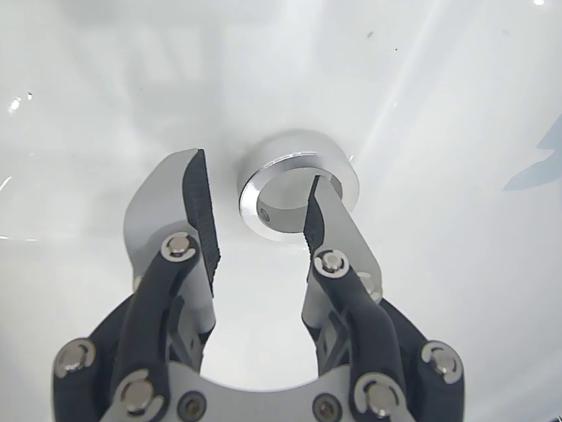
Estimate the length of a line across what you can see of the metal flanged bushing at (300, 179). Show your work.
True size ≈ 4.8 cm
Opposite edges: (241, 216), (343, 153)
Apparent size = √((343 - 241)² + (216 - 153)²) = 120 px
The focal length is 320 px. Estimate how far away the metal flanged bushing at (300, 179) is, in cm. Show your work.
Distance = focal length × true size / apparent size = 320 × 4.8 / 120 = 12.8 cm
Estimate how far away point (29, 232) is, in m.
0.145
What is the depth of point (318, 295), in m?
0.087
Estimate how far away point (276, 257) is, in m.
0.179
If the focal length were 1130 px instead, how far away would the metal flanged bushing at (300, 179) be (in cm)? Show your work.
Distance = focal length × true size / apparent size = 1130 × 4.8 / 120 = 45.2 cm
